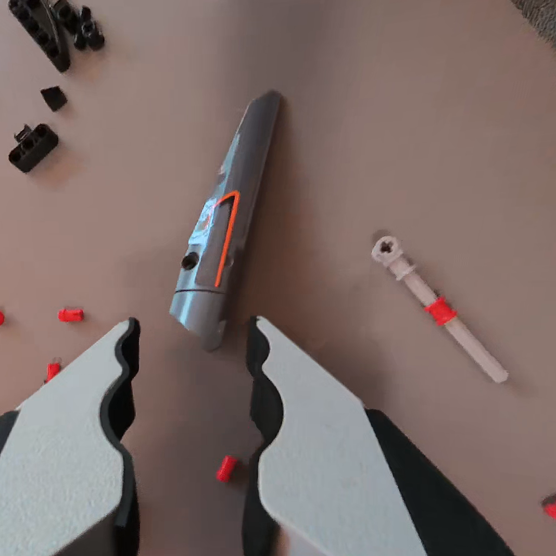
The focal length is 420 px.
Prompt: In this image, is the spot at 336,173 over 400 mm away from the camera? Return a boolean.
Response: False

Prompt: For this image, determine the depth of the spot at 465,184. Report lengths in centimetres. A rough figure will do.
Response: 18

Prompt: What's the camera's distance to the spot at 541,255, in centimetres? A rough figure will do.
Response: 17

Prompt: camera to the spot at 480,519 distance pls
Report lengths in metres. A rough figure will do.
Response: 0.07

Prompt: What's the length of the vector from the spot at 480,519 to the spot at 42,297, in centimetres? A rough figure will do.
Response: 18

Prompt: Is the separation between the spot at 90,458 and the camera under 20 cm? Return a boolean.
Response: True

